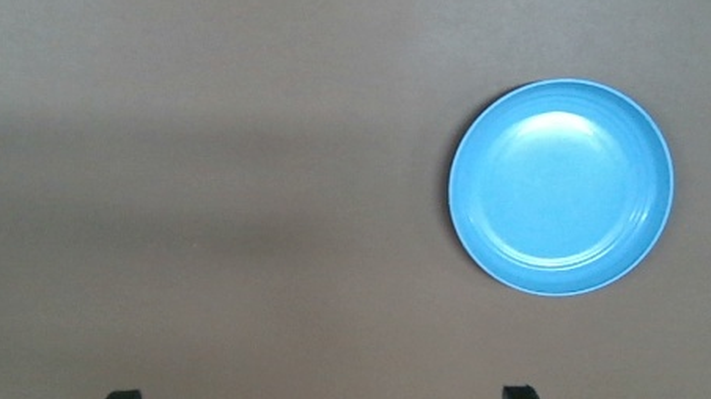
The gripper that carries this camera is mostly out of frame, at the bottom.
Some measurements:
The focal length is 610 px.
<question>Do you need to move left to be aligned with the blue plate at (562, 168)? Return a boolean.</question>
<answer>False</answer>
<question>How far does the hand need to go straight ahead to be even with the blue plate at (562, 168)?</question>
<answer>Approximately 39.1 centimeters.</answer>
